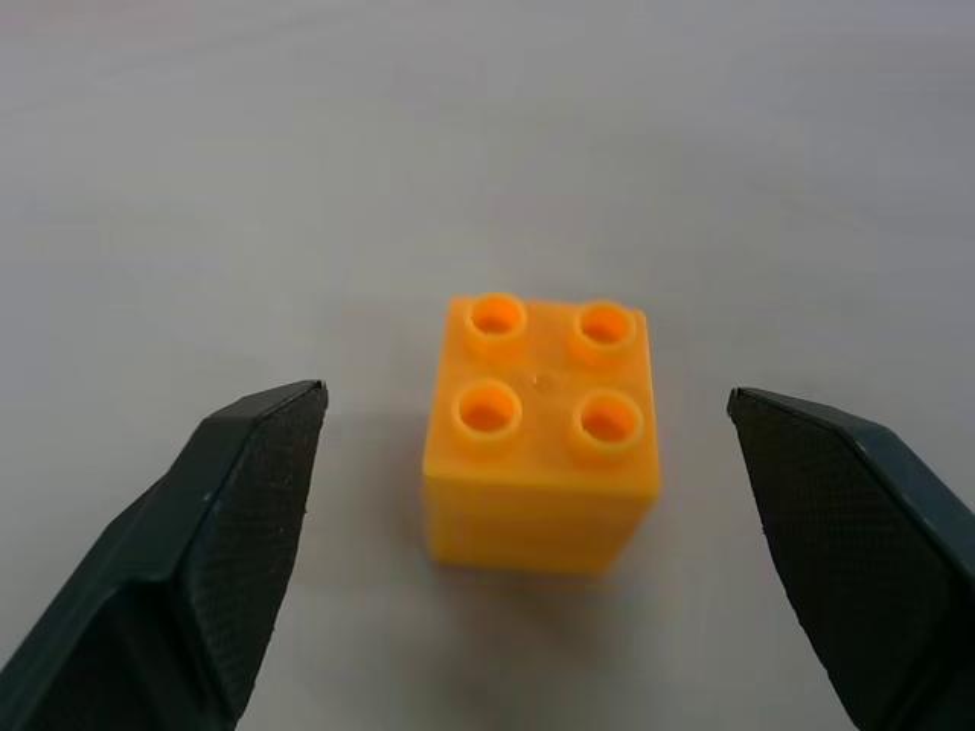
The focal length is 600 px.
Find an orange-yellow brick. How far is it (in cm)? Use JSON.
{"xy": [543, 434], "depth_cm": 8.7}
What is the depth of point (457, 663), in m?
0.09
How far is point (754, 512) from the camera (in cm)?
10.1
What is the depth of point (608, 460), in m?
0.08
